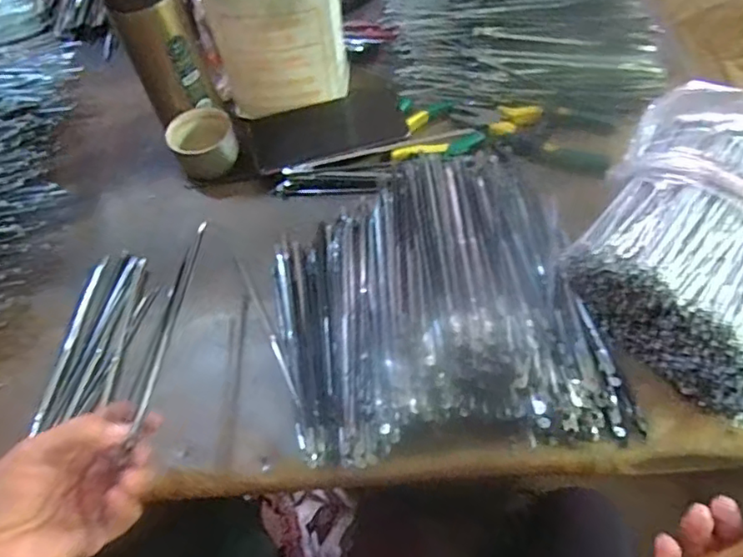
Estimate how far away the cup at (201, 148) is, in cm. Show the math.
Endpoints: (201, 106), (201, 181)
Real size ≈ 7.5 cm
Size in pixels = 181 - 106 = 75 px
Focal length ≈ 590 px
Depth = focal length × real size / size in pixels = 590 × 7.5 / 75 = 59.0 cm
